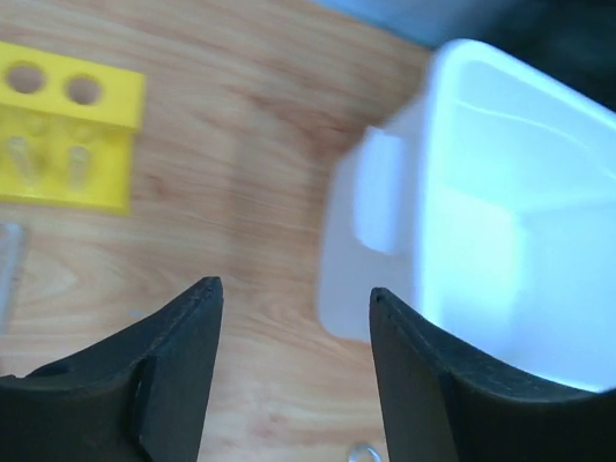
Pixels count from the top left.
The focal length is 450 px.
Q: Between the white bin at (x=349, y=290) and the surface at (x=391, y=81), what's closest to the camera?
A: The white bin at (x=349, y=290)
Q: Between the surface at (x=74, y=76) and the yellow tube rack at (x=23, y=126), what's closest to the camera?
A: The surface at (x=74, y=76)
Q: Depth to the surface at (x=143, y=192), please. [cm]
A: Approx. 37.1 centimeters
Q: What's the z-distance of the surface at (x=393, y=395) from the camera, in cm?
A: Approx. 10.8 centimeters
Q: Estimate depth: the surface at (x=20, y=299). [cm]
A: Approx. 31.8 centimeters
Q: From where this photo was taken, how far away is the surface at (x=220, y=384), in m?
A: Approx. 0.371 meters
